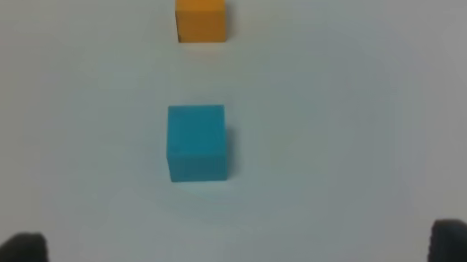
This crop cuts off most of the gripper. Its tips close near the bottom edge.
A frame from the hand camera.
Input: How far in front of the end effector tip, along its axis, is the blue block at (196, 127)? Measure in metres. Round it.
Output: 0.25
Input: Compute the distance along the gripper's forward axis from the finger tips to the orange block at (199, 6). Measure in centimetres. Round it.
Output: 36
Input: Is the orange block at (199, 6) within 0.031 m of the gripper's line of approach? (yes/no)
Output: Yes.
